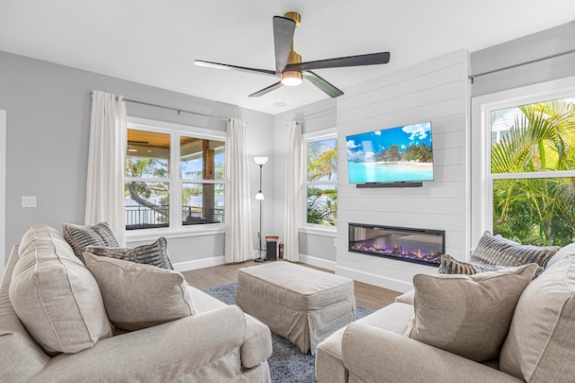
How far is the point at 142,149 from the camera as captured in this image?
14.5ft

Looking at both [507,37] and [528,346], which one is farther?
[507,37]

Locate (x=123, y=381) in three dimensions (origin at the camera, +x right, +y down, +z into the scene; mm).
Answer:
(-551, 639, 1060)

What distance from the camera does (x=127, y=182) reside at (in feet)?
14.0

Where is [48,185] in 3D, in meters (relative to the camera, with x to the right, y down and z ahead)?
(-2.67, -0.06, 3.57)

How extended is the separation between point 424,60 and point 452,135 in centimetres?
90

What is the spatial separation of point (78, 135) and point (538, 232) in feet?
16.4

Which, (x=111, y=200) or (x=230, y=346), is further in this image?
(x=111, y=200)

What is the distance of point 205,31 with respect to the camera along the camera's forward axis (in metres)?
2.91

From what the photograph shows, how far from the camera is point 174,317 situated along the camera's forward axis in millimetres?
1329

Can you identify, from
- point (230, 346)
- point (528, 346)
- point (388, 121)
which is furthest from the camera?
point (388, 121)

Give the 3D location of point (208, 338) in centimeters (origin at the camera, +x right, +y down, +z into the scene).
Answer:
(-32, 60, 129)

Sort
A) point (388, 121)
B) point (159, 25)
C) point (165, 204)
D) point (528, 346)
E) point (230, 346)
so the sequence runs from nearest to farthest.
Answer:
point (528, 346)
point (230, 346)
point (159, 25)
point (388, 121)
point (165, 204)

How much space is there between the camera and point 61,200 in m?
3.65

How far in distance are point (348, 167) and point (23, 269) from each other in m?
3.51

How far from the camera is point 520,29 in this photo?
2.80 meters

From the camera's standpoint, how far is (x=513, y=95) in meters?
2.96

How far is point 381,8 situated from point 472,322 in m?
2.42

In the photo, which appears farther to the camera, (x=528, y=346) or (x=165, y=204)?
(x=165, y=204)

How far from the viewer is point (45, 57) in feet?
11.3

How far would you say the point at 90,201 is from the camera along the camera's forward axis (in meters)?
3.75

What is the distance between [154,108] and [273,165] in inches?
86.3

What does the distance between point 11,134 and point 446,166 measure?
4.58 m
